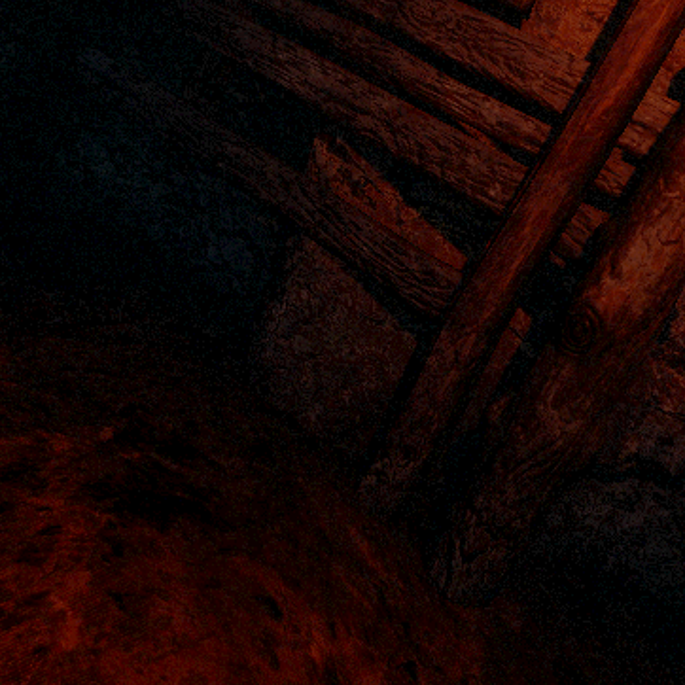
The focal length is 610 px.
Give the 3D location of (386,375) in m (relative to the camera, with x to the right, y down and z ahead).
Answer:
(0.22, 0.14, 2.90)

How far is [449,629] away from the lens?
7.88 ft

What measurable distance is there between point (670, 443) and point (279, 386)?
1.90 metres

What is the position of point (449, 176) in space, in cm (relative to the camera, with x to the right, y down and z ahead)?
(47, -73, 253)

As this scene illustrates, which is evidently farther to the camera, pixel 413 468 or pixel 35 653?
pixel 413 468

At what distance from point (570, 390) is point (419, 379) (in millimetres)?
606

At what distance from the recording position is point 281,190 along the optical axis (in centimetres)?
293

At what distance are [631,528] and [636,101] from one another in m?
2.07

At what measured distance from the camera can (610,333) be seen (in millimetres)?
2008

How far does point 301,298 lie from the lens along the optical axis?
2.92 metres

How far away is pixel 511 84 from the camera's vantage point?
2344 mm

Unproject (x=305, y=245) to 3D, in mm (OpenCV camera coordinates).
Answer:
(-168, -487, 2947)

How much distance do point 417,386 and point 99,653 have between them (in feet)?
4.39

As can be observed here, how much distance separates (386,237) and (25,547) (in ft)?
5.52

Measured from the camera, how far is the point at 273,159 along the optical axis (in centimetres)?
293

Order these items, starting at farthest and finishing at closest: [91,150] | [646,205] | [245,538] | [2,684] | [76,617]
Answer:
[91,150] → [245,538] → [646,205] → [76,617] → [2,684]

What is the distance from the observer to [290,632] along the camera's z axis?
6.25 ft

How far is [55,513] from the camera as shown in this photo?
1848mm

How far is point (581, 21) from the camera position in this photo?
2.50 m

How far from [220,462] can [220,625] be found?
76 centimetres

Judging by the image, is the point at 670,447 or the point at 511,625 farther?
the point at 670,447

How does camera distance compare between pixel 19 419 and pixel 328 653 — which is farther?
pixel 19 419

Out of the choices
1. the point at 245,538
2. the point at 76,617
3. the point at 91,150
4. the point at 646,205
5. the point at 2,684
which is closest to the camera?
the point at 2,684
